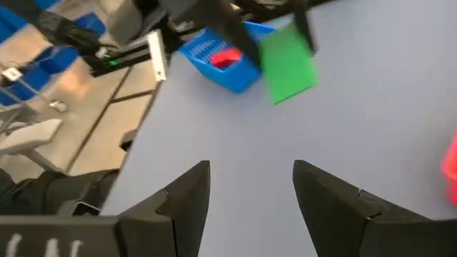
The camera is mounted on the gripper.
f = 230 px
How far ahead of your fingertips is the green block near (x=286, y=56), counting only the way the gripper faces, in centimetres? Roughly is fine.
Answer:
6
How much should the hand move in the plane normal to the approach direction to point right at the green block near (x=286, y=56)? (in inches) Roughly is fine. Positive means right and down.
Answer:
(+1, -2)
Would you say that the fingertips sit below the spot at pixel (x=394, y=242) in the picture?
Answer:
no
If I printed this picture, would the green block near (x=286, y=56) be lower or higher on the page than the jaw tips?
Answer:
higher
